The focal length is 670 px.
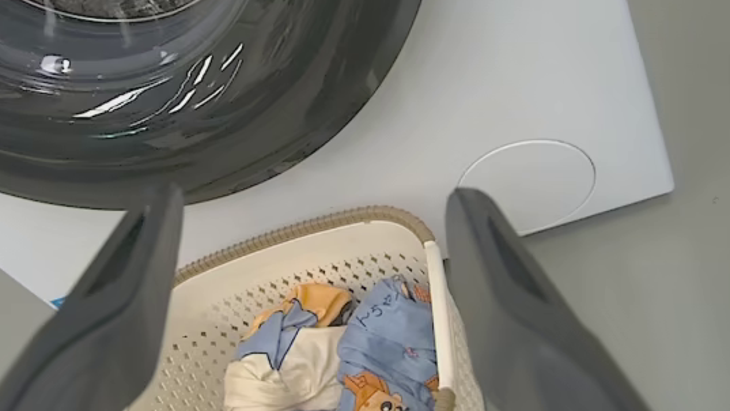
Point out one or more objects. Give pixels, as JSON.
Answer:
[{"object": "clothes", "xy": [335, 396]}]

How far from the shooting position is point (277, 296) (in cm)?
59.4

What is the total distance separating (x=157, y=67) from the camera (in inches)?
16.52

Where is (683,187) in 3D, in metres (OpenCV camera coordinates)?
(0.266, -0.018, 0.597)

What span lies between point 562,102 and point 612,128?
0.164 feet

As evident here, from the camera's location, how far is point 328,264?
0.575 m

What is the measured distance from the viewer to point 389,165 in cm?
53.2

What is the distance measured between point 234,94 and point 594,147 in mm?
282

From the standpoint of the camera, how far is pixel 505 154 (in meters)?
0.530

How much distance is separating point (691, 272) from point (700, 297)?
2.2 cm

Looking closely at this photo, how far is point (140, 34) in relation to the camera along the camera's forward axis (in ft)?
1.392

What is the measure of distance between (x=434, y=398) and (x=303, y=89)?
8.51 inches

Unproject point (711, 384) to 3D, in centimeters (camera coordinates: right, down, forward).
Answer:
(23.4, 11.8, 50.4)

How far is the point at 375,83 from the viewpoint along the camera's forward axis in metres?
0.406

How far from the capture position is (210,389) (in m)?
0.601
